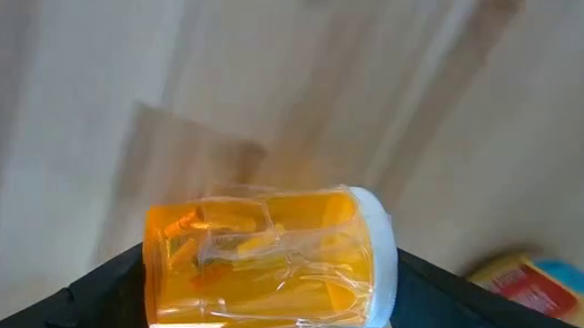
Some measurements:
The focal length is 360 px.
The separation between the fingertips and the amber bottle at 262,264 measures 0.02 meters.
